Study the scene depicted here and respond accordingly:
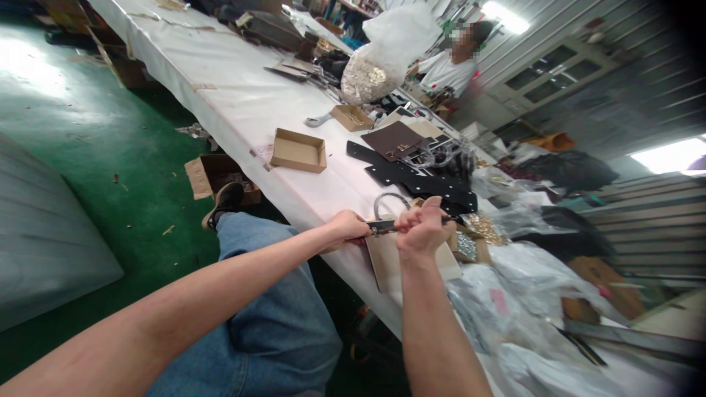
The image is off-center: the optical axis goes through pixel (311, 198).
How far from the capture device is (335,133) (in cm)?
65.4

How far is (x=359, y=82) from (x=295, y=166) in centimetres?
73.1

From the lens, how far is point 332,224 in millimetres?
309

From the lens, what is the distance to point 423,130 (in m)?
0.727

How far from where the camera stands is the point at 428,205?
0.962 ft

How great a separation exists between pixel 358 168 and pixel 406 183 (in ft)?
0.605

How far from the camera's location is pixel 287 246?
251 mm

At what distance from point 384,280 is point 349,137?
0.627 meters

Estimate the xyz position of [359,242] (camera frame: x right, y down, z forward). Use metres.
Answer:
(0.116, 0.141, 0.411)

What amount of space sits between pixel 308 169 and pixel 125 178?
1.152m

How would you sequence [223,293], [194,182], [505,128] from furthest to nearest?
[505,128] → [194,182] → [223,293]

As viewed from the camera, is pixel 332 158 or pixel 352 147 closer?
pixel 332 158

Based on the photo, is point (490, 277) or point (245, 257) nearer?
point (245, 257)

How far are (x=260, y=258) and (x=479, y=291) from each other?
560 mm

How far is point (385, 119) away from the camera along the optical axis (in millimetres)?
760

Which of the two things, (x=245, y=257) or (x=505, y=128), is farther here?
(x=505, y=128)

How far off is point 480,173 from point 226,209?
1.204 meters

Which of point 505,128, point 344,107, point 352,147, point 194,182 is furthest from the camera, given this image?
point 505,128

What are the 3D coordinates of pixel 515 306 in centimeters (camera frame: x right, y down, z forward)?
(54.5, 38.3, 45.5)

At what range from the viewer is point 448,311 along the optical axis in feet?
0.890

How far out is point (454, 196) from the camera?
1.886 feet

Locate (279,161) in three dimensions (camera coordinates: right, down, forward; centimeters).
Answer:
(-8.4, -12.6, 44.7)

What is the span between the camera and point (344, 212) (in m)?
0.379
